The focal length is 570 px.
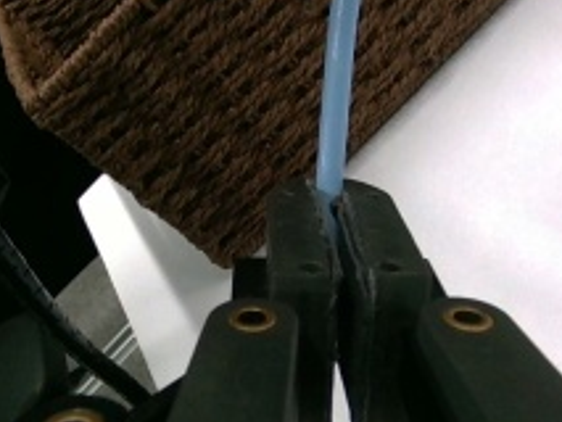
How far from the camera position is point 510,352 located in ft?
0.224

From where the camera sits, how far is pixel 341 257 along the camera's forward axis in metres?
0.094

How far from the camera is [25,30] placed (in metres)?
0.384

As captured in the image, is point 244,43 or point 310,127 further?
point 310,127

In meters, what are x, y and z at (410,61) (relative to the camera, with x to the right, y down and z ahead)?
(0.056, -0.065, 0.247)

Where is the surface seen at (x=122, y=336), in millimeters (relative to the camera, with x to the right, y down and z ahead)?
(-392, 310, 1419)

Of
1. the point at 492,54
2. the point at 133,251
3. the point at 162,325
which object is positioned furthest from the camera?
the point at 133,251

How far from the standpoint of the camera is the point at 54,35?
0.416 m

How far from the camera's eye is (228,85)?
22.2cm

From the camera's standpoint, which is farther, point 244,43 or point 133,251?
point 133,251

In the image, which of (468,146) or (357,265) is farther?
(468,146)

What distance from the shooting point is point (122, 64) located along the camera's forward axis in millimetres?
200

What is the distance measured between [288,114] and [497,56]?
3.77 inches

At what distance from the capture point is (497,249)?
19.9 cm

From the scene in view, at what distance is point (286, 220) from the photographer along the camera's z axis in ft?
0.323

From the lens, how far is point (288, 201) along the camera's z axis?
11.0 cm

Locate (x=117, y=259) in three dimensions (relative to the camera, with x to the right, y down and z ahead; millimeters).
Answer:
(-97, 29, 338)

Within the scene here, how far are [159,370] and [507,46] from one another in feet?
0.700

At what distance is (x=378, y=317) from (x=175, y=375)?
0.198m

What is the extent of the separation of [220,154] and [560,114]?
0.432ft

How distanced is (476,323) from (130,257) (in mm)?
280

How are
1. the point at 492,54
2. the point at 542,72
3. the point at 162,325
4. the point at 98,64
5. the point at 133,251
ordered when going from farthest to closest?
the point at 133,251, the point at 162,325, the point at 492,54, the point at 542,72, the point at 98,64
